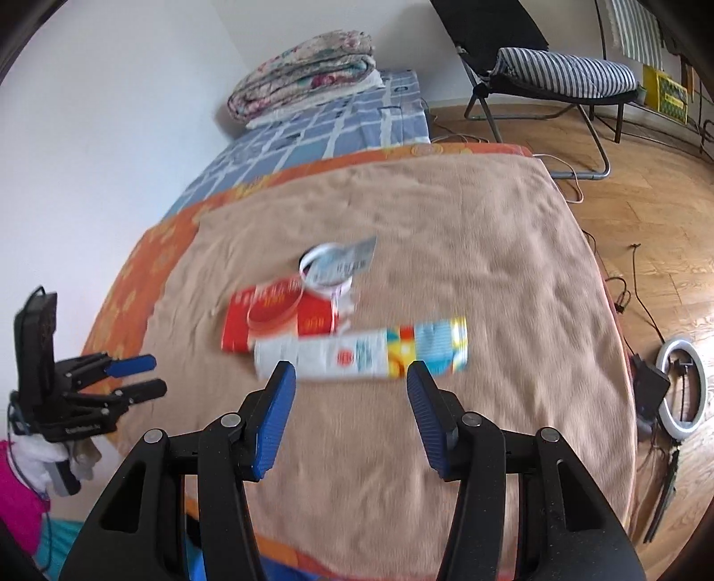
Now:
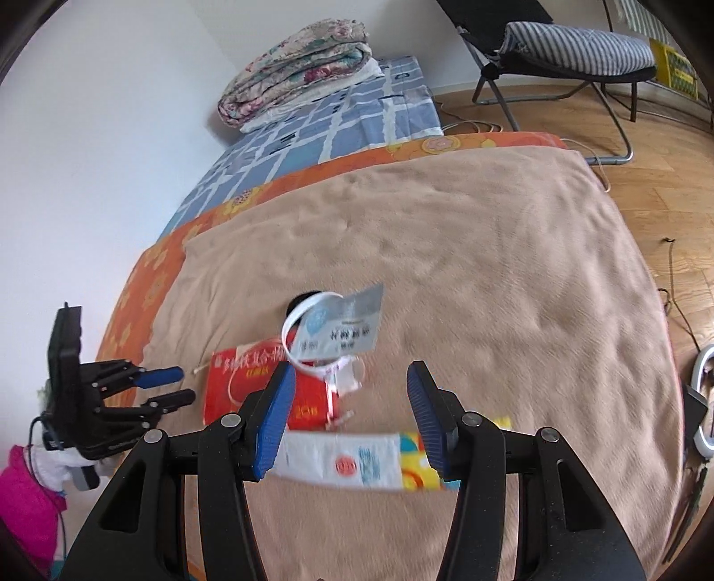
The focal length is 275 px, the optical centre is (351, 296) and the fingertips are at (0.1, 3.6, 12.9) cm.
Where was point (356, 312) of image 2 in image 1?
[355, 254]
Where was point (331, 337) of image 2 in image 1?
[337, 268]
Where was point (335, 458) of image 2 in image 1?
[337, 352]
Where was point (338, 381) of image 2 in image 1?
[339, 305]
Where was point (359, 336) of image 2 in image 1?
[357, 267]
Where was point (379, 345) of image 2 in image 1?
[371, 281]
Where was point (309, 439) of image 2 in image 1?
[316, 343]
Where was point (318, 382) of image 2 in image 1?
[325, 303]
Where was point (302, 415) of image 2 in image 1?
[311, 325]
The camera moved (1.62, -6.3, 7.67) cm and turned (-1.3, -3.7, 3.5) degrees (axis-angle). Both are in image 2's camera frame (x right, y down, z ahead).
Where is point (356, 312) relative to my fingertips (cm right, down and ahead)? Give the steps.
Match in image 1: (355, 254)
Lens distortion: small
Without the rotation = (355, 254) rotated by (1.3, 3.7, -3.5) degrees = (370, 247)
Shift in y = 247 - 312 = -65 px
Pixels from centre = 247 - 296 = -49 px
Depth = (focal length * move down - pixels from centre * move ahead) / shift = (275 * (-6.3) - (-49) * 7.67) / (-65) = (-1732.5 - (-375.83)) / (-65) = -1356.67 / (-65) = 20.9 cm
Right of the camera = (x - centre x) * depth / focal length = (356 - 351) * 20.9 / 275 = 0.4 cm
Down from the camera = (y - centre y) * depth / focal length = (312 - 296) * 20.9 / 275 = 1.2 cm
Offset = (right, down, depth) - fingertips = (0.4, 1.2, 20.9) - (0.1, 3.6, 12.9) = (0.3, -2.4, 8.0) cm
Would closing now pinch that exact spot? no
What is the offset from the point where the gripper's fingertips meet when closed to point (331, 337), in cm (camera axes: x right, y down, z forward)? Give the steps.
Match in image 1: (337, 268)
Lens distortion: small
Without the rotation = (337, 268) rotated by (1.3, 3.7, -3.5) degrees = (353, 262)
Shift in y = 262 - 337 = -75 px
Pixels from centre = 262 - 296 = -34 px
Depth = (focal length * move down - pixels from centre * move ahead) / shift = (275 * (-6.3) - (-34) * 7.67) / (-75) = (-1732.5 - (-260.78)) / (-75) = -1471.72 / (-75) = 19.6 cm
Right of the camera = (x - centre x) * depth / focal length = (331 - 351) * 19.6 / 275 = -1.4 cm
Down from the camera = (y - centre y) * depth / focal length = (337 - 296) * 19.6 / 275 = 2.9 cm
Offset = (right, down, depth) - fingertips = (-1.4, 2.9, 19.6) - (0.1, 3.6, 12.9) = (-1.5, -0.7, 6.7) cm
Would closing now pinch that exact spot? no
